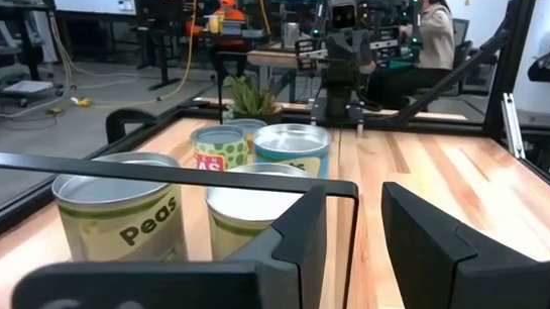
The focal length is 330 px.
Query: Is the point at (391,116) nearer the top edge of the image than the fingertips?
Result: Yes.
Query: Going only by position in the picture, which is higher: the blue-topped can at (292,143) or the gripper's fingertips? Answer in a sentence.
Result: In the picture, the blue-topped can at (292,143) appears higher than the gripper's fingertips.
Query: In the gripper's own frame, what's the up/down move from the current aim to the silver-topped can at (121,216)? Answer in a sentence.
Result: In the end effector frame, the vertical misalignment between the approach axis and the silver-topped can at (121,216) is 4 cm down.
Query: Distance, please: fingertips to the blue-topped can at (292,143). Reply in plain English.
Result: Straight-line range from the fingertips to the blue-topped can at (292,143): 17 cm.
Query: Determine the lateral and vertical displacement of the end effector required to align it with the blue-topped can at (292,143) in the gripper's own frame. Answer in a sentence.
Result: The alignment correction needed for the blue-topped can at (292,143) in the gripper frame is 4 cm left and 4 cm down.
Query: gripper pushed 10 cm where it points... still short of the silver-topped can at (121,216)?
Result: No
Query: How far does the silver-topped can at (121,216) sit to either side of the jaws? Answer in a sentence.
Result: For the fingers to line up with the silver-topped can at (121,216), the hand should shift 12 cm left.
